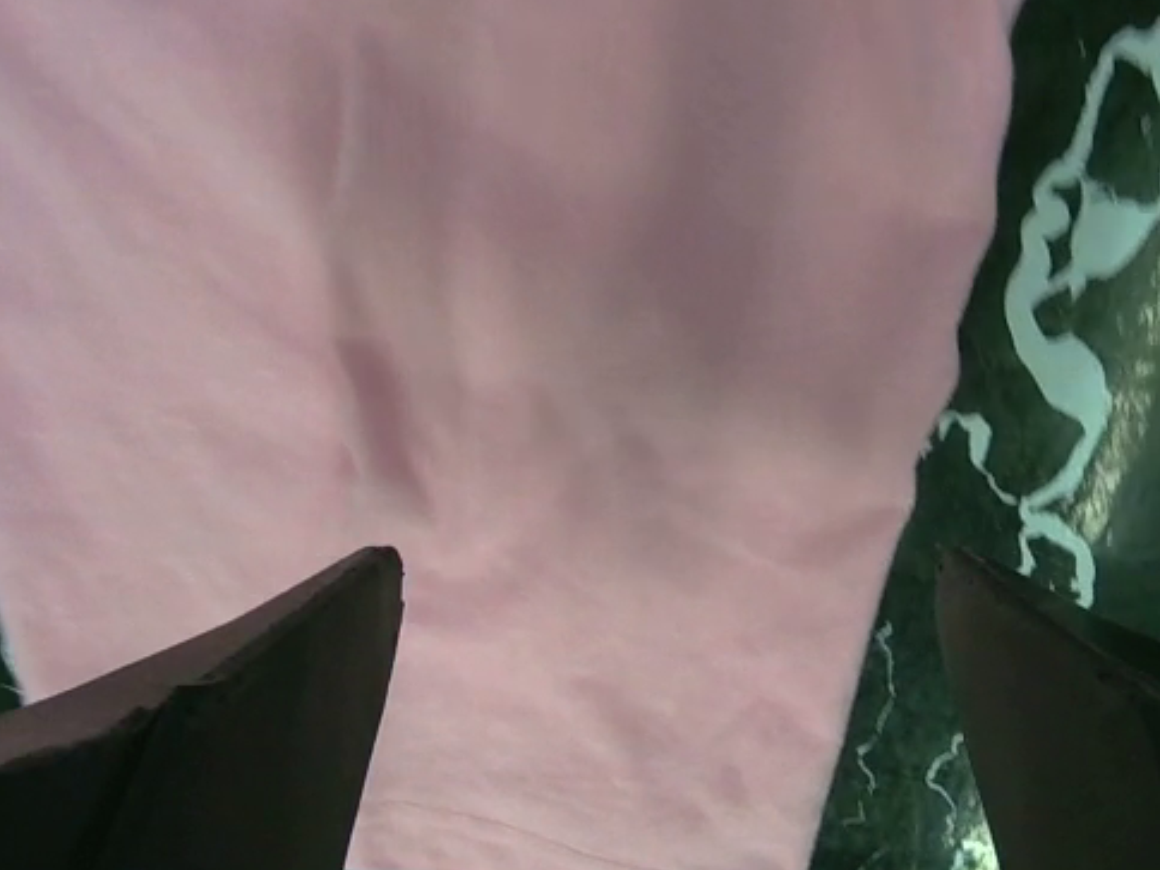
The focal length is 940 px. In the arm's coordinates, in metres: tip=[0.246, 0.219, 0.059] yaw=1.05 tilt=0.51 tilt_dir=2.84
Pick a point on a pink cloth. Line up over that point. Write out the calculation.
Pink cloth: at (514, 226)
Going straight down, the gripper lands at: (692, 471)
Gap right in the picture: about -0.032 m
Gap up in the picture: about 0.048 m
Picture right, in the arm's axes = (cos(yaw), sin(yaw)) = (cos(1.05), sin(1.05)) = (0.498, 0.867)
Picture up, in the arm's axes = (-sin(yaw), cos(yaw)) = (-0.867, 0.498)
Move = gap right * picture right + gap up * picture up = -0.032 * (0.498, 0.867) + 0.048 * (-0.867, 0.498) = (-0.058, -0.004) m
Goal = tip + move = (0.246, 0.219) + (-0.058, -0.004) = (0.188, 0.215) m
Distance to move = sqrt((-0.058)^2 + (-0.004)^2) = 0.058 m
Lined up already (within 0.02 m)? 0.058 >= 0.02, so no
